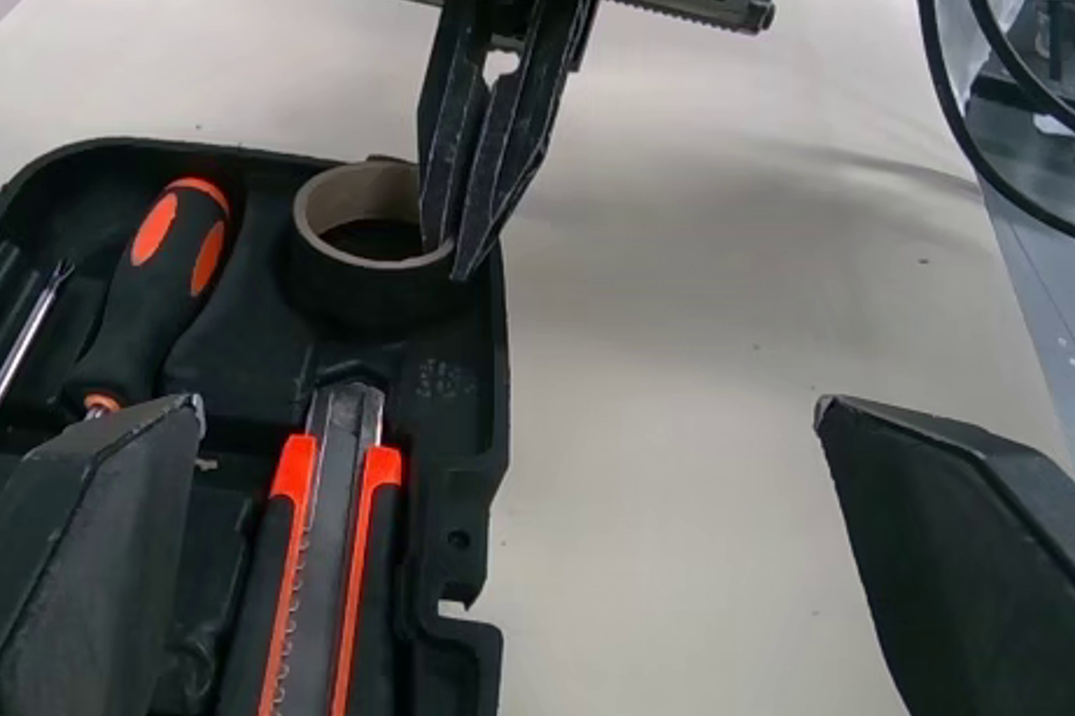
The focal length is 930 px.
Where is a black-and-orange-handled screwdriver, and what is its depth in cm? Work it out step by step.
Pixel: (148, 274)
Opposite edges: (113, 283), (190, 321)
Apparent size = √((190 − 113)² + (321 − 283)²) = 86 px
Real size ≈ 2.3 cm
Distance = focal length × real size ÷ apparent size = 930 × 2.3 ÷ 86 = 24.9 cm
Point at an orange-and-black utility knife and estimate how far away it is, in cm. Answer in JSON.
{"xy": [325, 635], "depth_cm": 19.1}
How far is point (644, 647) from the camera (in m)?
0.209
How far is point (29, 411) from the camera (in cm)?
22.2
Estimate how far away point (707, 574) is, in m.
0.222
